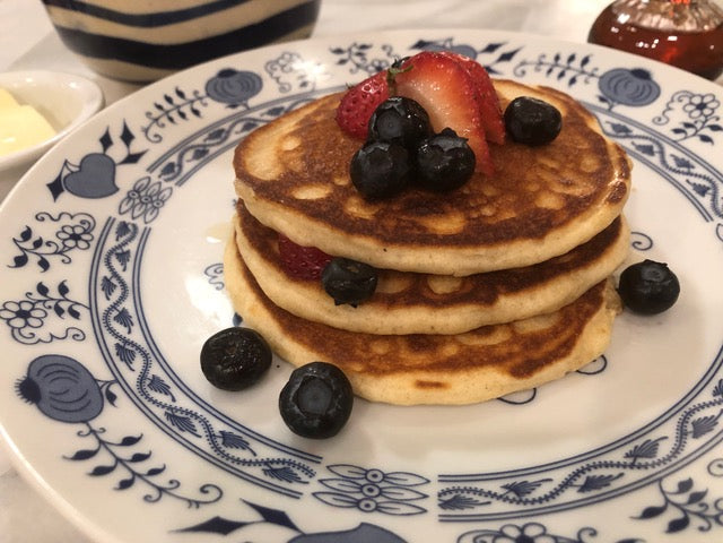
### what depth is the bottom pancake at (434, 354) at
0.249 metres.

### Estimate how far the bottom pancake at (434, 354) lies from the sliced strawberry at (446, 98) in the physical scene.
0.064 metres.

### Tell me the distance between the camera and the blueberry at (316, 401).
0.230 metres.

